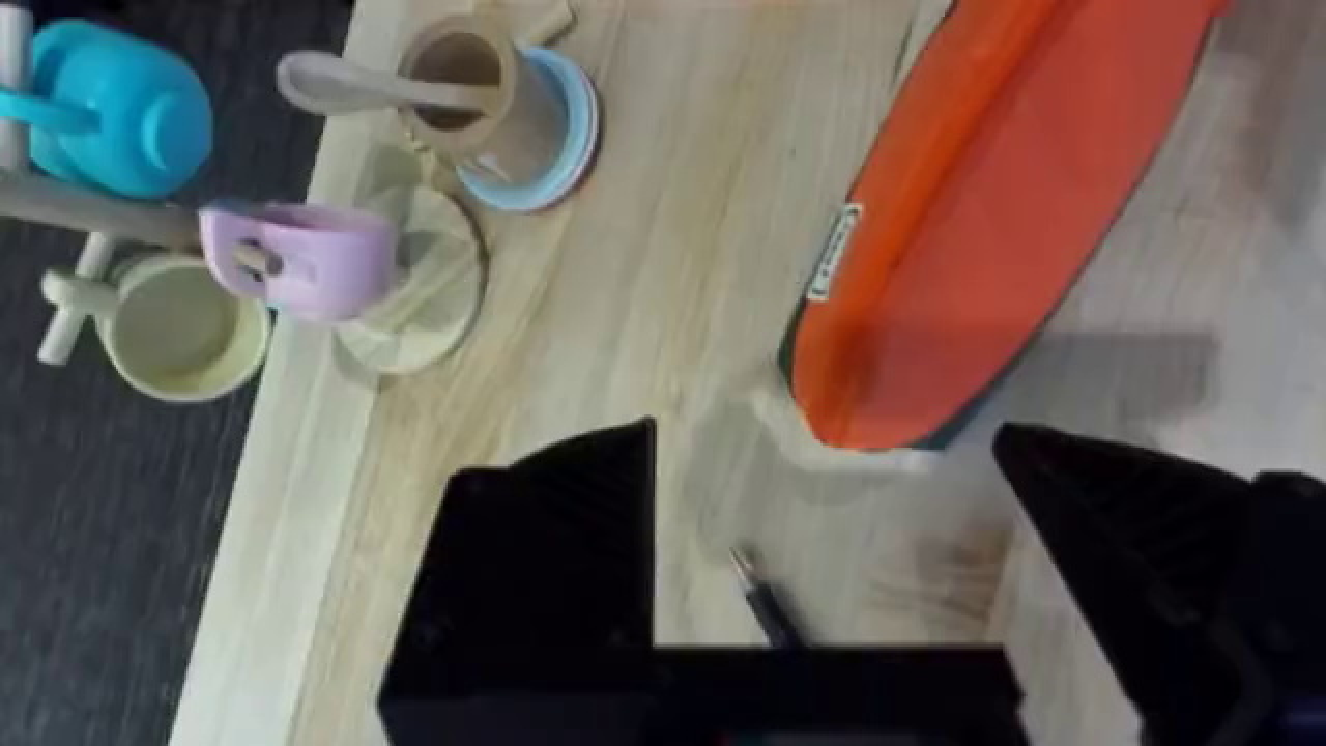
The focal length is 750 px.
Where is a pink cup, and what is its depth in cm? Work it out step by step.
Pixel: (328, 276)
Endpoints: (294, 313), (300, 205)
Apparent span = sqrt((300 - 294)^2 + (313 - 205)^2) = 108 px
Physical span: about 4.6 cm
Distance = focal length * physical span / apparent span = 750 * 4.6 / 108 = 31.9 cm
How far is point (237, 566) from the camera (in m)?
0.445
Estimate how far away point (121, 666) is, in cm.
180.6
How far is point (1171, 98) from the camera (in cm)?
24.3
